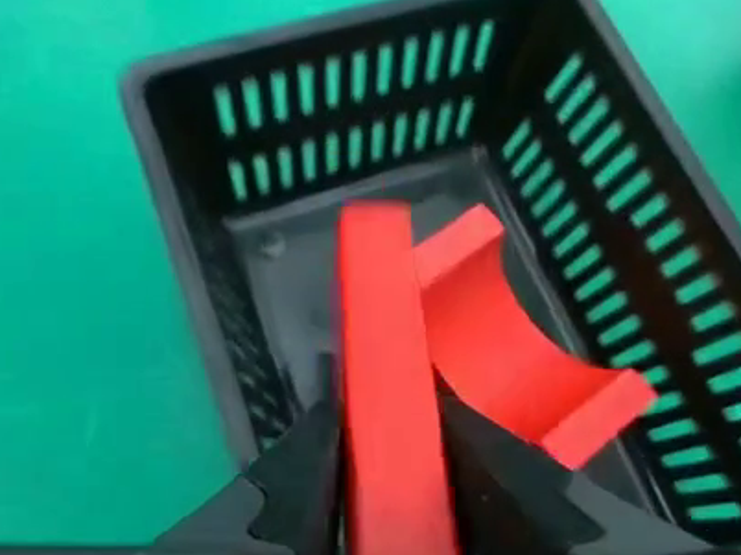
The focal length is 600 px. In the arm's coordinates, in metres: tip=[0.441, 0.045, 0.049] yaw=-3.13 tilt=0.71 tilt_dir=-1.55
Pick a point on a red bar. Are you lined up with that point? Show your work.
Red bar: pixel (391, 448)
Where the gripper would land if it went straight down: (382, 423)
Offset right in the picture ≈ -0.001 m
Offset up in the picture ≈ -0.007 m
Picture right, in the arm's axes = (cos(yaw), sin(yaw)) = (cos(-3.13), sin(-3.13)) = (-1.000, -0.012)
Picture up, in the arm's axes = (-sin(yaw), cos(yaw)) = (0.012, -1.000)
Move = offset right × picture right + offset up × picture up = -0.001 × (-1.000, -0.012) + (-0.007) × (0.012, -1.000) = (0.001, 0.007) m
Target = tip + move = (0.441, 0.045) + (0.001, 0.007) = (0.442, 0.052) m
Length of the move = √(0.001² + 0.007²) = 0.007 m
Lined up (within 0.02 m)? 0.007 < 0.02, so yes
